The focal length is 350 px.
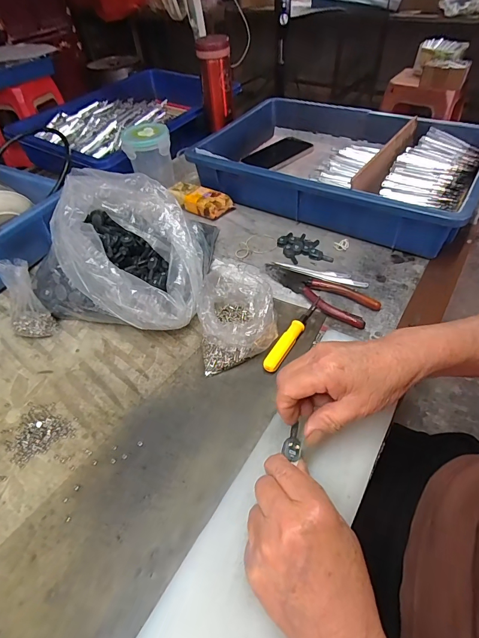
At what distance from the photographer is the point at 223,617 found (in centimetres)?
23.1

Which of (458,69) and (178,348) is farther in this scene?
(458,69)

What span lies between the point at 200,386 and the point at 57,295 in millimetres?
207

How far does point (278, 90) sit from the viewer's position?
237.6cm

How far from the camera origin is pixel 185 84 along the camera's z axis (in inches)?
33.39

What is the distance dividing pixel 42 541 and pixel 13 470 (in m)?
0.073

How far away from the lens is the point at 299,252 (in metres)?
0.491

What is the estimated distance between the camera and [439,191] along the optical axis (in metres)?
0.502

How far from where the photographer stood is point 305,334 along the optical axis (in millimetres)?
398

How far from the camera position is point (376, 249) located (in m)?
0.488

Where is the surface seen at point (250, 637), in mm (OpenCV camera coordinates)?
(7, 206, 225)

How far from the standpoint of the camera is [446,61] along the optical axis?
1248mm

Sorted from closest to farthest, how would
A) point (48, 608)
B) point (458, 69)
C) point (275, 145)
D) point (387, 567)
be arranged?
point (48, 608), point (387, 567), point (275, 145), point (458, 69)

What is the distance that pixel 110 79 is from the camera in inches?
77.68

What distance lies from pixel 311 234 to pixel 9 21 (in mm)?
2034

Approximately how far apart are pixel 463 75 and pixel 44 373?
5.289 feet

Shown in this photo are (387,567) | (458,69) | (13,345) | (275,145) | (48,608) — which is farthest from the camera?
(458,69)

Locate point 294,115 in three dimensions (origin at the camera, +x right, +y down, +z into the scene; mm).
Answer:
(109, -405, 692)

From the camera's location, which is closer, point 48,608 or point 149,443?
point 48,608

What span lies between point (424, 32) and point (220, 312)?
177.2 cm

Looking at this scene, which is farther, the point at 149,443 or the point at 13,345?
the point at 13,345

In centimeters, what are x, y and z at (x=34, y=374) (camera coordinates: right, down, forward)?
(-22.8, 6.1, 38.6)

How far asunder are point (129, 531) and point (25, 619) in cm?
8.2
